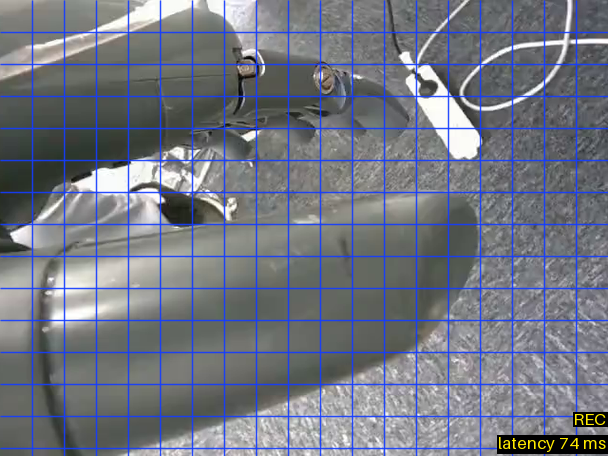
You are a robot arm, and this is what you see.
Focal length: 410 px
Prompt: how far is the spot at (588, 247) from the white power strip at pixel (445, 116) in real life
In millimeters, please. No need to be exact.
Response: Roughly 293 millimeters

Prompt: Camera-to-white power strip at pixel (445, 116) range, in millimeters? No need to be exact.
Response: Roughly 679 millimeters

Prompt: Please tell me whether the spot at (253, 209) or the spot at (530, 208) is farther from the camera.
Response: The spot at (253, 209)

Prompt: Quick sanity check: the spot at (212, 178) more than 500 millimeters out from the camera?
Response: Yes

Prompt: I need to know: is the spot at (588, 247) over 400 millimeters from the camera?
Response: Yes

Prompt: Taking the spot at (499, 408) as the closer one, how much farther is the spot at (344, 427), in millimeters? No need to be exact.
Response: Roughly 106 millimeters

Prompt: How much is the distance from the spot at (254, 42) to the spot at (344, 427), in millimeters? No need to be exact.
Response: Roughly 1005 millimeters

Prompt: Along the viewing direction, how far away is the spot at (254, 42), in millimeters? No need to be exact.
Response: Roughly 1148 millimeters

